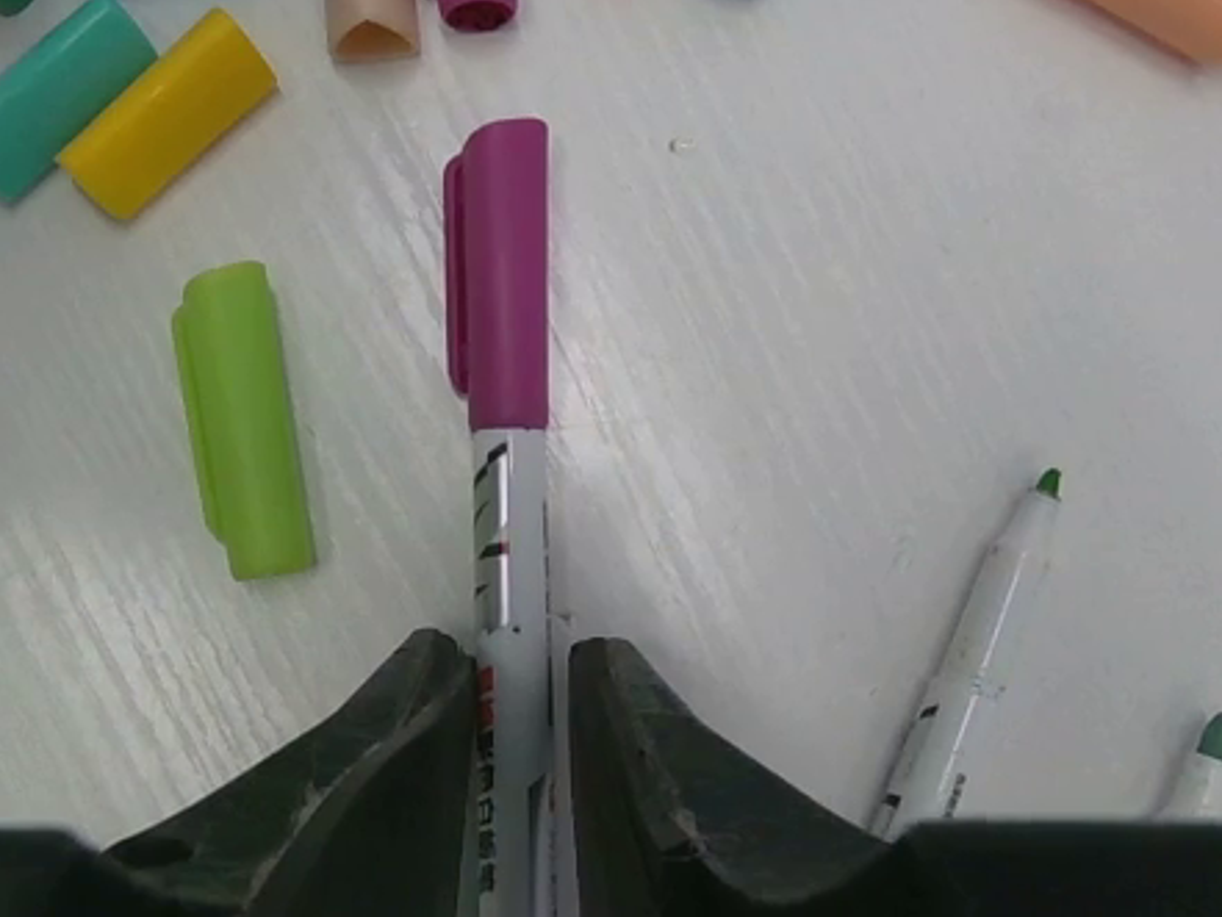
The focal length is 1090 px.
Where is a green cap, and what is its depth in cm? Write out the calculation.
Location: (225, 322)
Edge pixels: (216, 270), (264, 573)
Size in the image = √((264 - 216)² + (573 - 270)²) = 307 px
True size ≈ 4.0 cm
Depth = focal length × true size / size in the image = 1090 × 4.0 / 307 = 14.2 cm
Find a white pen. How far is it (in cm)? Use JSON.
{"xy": [1198, 771], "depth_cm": 15.0}
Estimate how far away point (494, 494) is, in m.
0.143
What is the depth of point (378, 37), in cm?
15.0
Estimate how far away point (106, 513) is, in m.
0.151
